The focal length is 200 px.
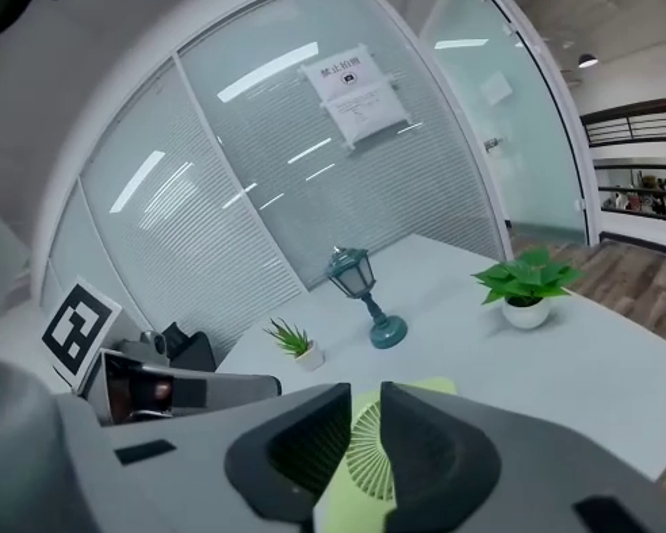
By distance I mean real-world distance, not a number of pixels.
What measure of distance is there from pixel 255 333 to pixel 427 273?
76.7cm

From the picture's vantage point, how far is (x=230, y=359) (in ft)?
2.484

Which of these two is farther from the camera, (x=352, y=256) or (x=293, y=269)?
(x=293, y=269)

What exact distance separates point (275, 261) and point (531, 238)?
222.7cm

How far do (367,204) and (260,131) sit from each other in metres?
0.613

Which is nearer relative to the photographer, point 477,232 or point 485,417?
point 485,417

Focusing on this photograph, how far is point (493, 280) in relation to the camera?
203 millimetres

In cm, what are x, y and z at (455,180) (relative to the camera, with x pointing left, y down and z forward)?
(-59.1, -44.1, 87.2)

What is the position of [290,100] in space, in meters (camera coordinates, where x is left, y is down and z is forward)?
(0.221, -0.772, 0.832)

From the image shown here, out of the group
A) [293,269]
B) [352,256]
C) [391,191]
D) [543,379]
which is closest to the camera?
[543,379]

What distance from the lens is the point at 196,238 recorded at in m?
0.994

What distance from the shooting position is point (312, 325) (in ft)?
2.002

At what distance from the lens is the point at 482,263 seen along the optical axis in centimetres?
37.3

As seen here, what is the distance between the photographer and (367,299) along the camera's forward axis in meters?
0.336

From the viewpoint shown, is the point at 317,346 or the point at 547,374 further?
the point at 317,346

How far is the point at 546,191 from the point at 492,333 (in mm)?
1886

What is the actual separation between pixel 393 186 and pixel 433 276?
1.984ft

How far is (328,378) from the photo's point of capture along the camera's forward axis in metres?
0.344

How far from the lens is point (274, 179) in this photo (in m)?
0.922

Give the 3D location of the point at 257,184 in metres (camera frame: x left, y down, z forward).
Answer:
(0.356, -0.383, 0.930)

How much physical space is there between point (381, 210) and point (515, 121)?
1.508m

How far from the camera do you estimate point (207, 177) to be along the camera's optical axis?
0.925 m

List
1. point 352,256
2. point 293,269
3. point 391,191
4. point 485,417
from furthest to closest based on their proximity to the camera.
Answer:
1. point 293,269
2. point 391,191
3. point 352,256
4. point 485,417
